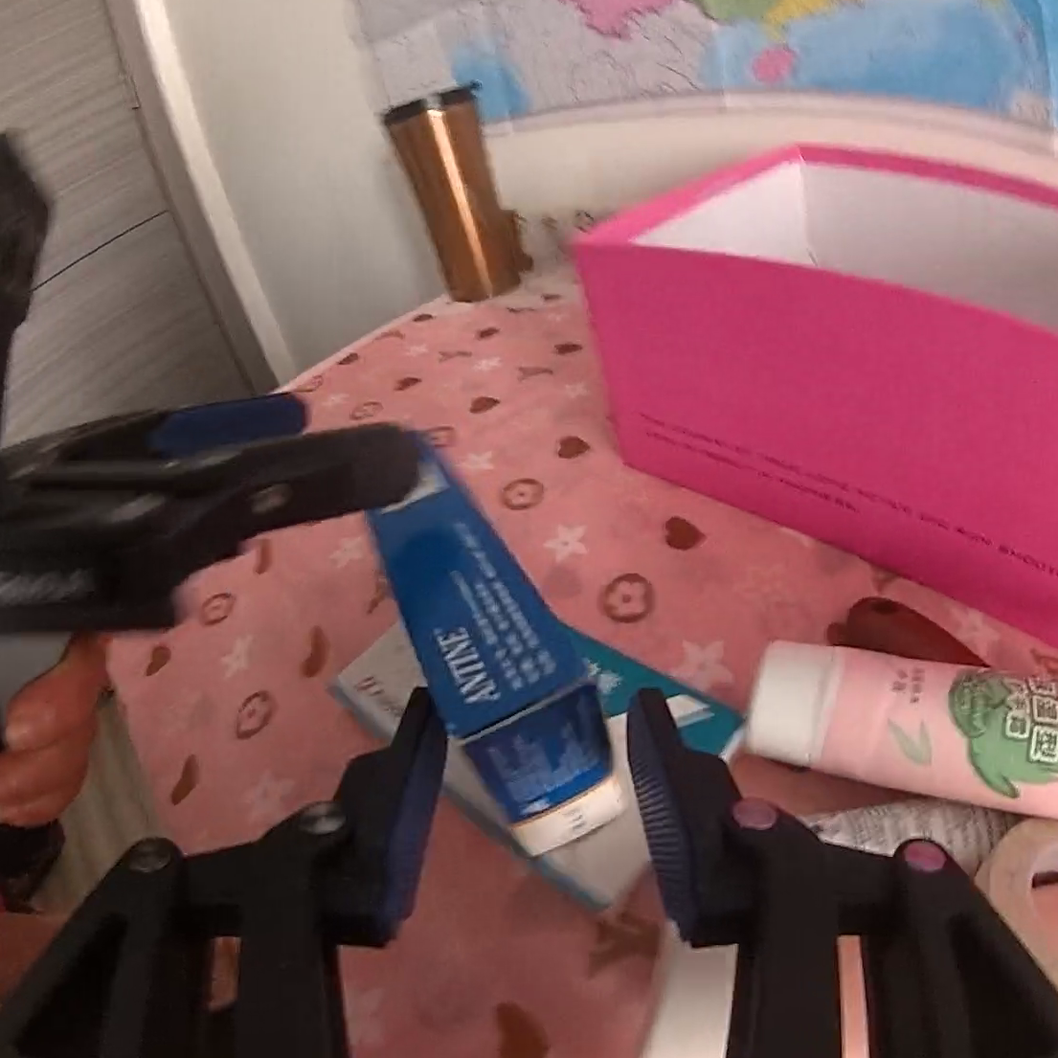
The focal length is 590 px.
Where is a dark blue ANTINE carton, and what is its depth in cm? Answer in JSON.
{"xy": [506, 676], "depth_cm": 9.9}
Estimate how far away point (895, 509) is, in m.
0.167
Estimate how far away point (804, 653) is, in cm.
13.9
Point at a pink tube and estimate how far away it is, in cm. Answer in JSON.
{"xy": [921, 750], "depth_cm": 11.0}
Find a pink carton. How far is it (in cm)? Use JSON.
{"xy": [1027, 399], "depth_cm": 10.8}
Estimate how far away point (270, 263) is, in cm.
108.9
